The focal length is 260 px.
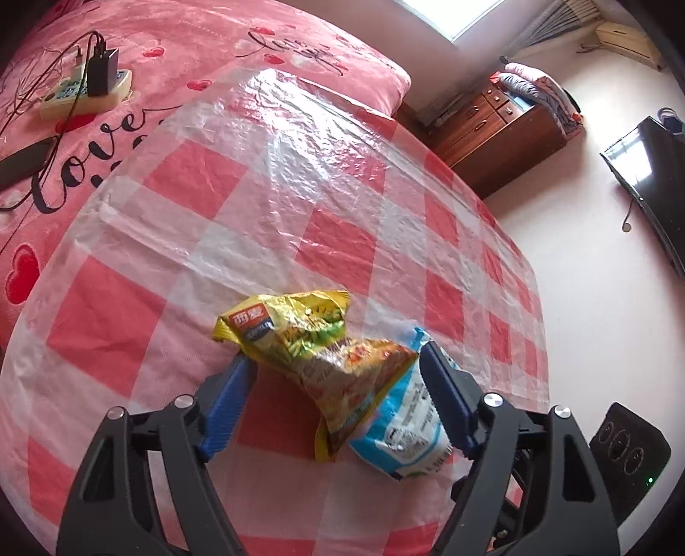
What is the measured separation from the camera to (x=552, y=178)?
3.106 feet

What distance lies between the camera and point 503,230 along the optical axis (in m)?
0.39

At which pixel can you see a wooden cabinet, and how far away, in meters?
[492,128], 1.132 meters

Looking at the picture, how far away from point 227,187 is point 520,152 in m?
1.58

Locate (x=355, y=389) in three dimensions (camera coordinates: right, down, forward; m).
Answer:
(0.007, 0.048, 0.106)

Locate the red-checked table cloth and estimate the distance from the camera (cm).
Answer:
(128, 321), 9.6 cm

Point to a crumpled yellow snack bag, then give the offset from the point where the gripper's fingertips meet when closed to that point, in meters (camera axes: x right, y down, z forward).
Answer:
(299, 337), offset (-0.016, -0.011, -0.026)

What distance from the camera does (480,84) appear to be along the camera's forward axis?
1.53 metres

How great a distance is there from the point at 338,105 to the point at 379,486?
1.222 ft

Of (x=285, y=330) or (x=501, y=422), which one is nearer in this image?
(x=501, y=422)

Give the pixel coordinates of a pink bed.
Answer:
(213,38)

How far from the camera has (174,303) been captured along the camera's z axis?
0.369 feet

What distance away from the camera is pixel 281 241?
0.526ft

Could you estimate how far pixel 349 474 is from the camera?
12.1cm

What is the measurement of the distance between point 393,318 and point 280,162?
5.72 inches

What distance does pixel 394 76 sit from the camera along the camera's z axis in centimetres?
84.0

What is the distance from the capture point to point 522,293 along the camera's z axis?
353 mm

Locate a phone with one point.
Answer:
(21, 164)

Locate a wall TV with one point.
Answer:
[650,183]

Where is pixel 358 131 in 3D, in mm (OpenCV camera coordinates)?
(23, -168, 265)

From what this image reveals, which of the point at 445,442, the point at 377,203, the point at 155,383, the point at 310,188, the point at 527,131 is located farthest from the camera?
the point at 527,131

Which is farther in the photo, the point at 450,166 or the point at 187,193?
the point at 450,166

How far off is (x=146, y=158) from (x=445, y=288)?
268 mm
